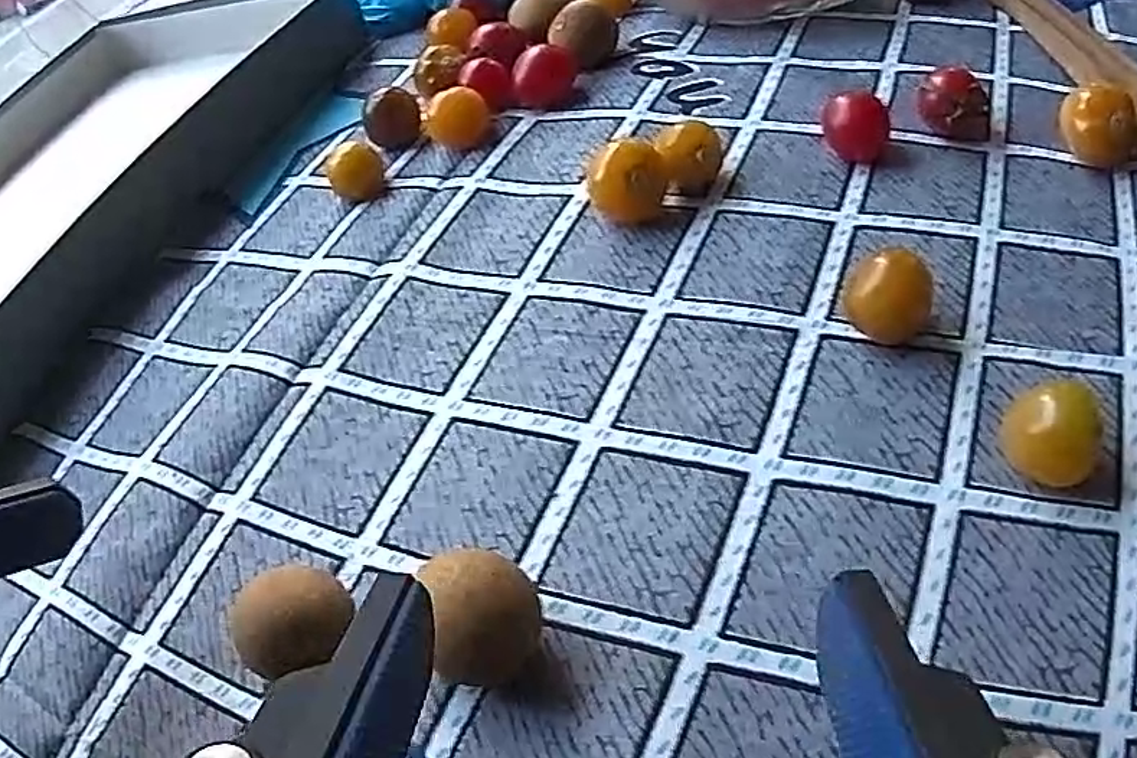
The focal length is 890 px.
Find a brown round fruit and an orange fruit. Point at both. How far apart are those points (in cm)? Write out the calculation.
Brown round fruit: at (286, 618), depth ≈ 14.9 cm
Orange fruit: at (623, 176), depth ≈ 23.3 cm
Offset in the image plane ≈ 11.5 cm
Depth offset = 23.3 − 14.9 = 8.4 cm
Straight-line distance = √(offset in the image plane² + depth offset²) = √(11.5² + 8.4²) = 14.2 cm
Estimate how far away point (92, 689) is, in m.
0.169
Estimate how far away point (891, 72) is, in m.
0.277
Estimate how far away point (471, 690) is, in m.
0.159
